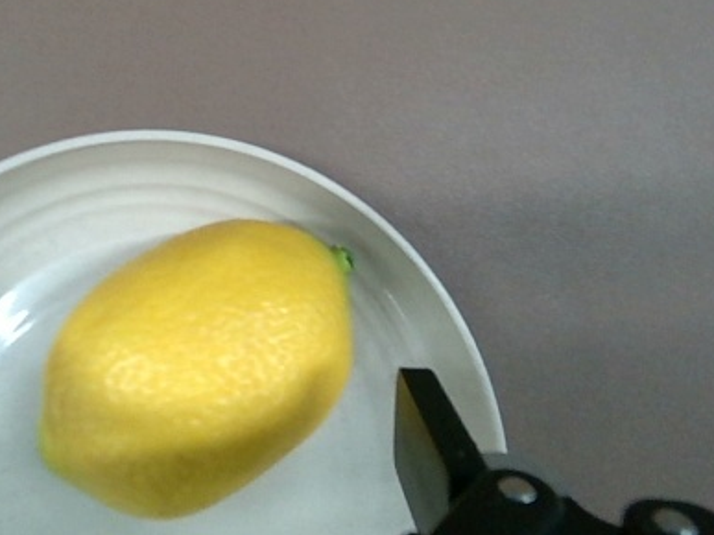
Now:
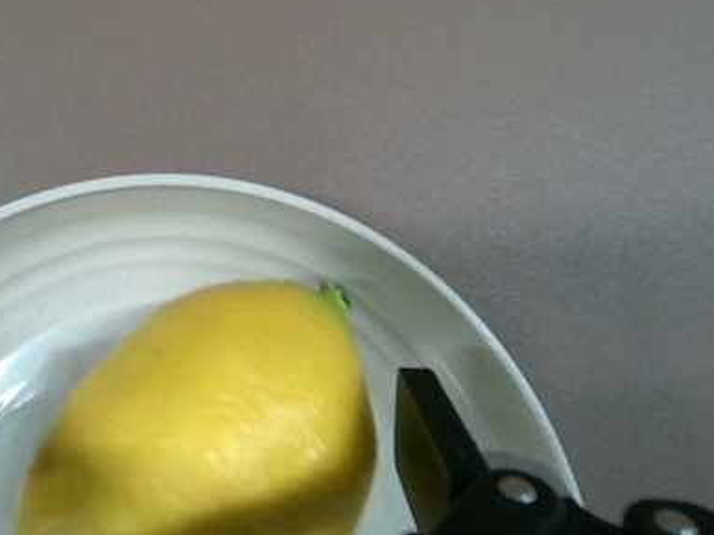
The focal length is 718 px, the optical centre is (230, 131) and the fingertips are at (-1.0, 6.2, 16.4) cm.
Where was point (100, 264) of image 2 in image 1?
[107, 205]
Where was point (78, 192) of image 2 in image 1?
[91, 143]
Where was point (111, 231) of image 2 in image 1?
[118, 177]
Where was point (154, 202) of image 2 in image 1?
[156, 153]
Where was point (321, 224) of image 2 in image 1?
[302, 181]
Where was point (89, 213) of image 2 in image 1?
[98, 161]
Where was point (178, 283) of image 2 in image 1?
[175, 222]
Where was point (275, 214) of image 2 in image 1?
[263, 171]
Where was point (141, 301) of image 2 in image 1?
[142, 236]
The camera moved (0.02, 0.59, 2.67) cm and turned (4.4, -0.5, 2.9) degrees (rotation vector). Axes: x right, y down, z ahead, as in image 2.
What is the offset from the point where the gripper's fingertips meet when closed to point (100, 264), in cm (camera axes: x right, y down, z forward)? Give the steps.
Same point in image 1: (107, 205)
Lens distortion: small
With the camera's turn undone = (107, 205) rotated by (-4.4, 0.5, -2.9) degrees = (117, 267)
Shift in x = 117 - 100 = 17 px
Pixels from centre = 117 - 230 = -113 px
Depth = (focal length · move right - pixels from centre · move ahead) / shift = (718 · 0.02 - (-113) · 2.67) / 17 = (14.36 - (-301.71)) / 17 = 316.07 / 17 = 18.6 cm
Right of the camera = (x - centre x) · depth / focal length = (100 - 230) · 18.6 / 718 = -3.4 cm
Down from the camera = (y - centre y) · depth / focal length = (264 - 131) · 18.6 / 718 = 3.4 cm
From the fingertips = (right, down, depth) - fingertips = (-3.4, 3.4, 18.6) - (-1.0, 6.2, 16.4) = (-2.4, -2.8, 2.2) cm
Would closing now pinch that exact spot? no
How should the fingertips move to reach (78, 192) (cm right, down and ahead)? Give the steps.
Same point in image 1: (91, 143)
Lens distortion: small
With the camera's turn undone = (91, 143) rotated by (-4.4, 0.5, -2.9) degrees = (99, 205)
Shift in x = 99 - 78 = 21 px
Pixels from centre = 99 - 230 = -131 px
Depth = (focal length · move right - pixels from centre · move ahead) / shift = (718 · 0.02 - (-131) · 2.67) / 21 = (14.36 - (-349.77)) / 21 = 364.13 / 21 = 17.3 cm
Right of the camera = (x - centre x) · depth / focal length = (78 - 230) · 17.3 / 718 = -3.7 cm
Down from the camera = (y - centre y) · depth / focal length = (192 - 131) · 17.3 / 718 = 1.5 cm
From the fingertips = (right, down, depth) - fingertips = (-3.7, 1.5, 17.3) - (-1.0, 6.2, 16.4) = (-2.7, -4.7, 0.9) cm
Would closing now pinch that exact spot? no
